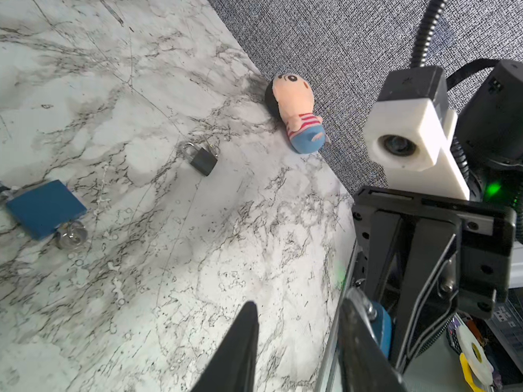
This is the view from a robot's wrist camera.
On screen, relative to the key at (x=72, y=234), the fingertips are lower.
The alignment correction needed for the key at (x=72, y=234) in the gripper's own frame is 19.0cm to the left and 6.0cm down.
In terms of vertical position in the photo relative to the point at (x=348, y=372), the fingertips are further up.
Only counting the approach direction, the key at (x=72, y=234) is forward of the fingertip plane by 11.4cm.
